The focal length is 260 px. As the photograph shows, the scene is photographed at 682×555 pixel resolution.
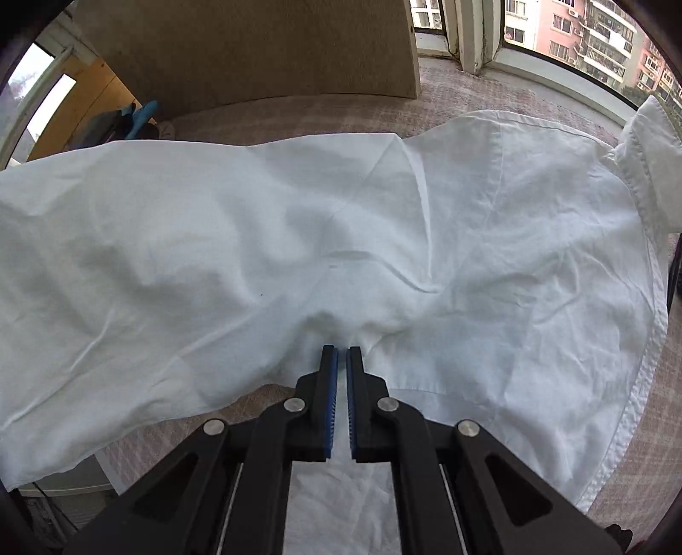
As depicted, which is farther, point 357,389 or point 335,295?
point 335,295

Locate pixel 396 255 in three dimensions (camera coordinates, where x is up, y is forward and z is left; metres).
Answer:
(0.017, 0.151, -0.033)

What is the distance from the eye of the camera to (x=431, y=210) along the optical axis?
166 mm

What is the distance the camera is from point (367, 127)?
0.230 meters

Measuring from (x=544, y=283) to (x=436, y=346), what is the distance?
86mm

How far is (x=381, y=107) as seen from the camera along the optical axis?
228 mm

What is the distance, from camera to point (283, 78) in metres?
0.242

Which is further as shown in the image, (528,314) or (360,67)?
(360,67)

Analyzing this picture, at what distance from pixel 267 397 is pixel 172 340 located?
9.4 centimetres

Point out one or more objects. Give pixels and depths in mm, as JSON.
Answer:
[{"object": "white shirt", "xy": [299, 239], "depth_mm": 146}]

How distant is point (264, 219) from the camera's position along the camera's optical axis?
14.2 cm

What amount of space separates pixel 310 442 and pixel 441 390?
10.1 centimetres

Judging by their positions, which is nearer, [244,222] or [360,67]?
[244,222]

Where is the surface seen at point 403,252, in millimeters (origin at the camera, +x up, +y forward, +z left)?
(19, 153, -38)

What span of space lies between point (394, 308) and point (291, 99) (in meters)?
0.294

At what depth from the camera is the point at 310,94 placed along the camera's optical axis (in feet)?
0.836

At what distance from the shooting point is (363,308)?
0.141 meters

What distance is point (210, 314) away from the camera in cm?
12.9
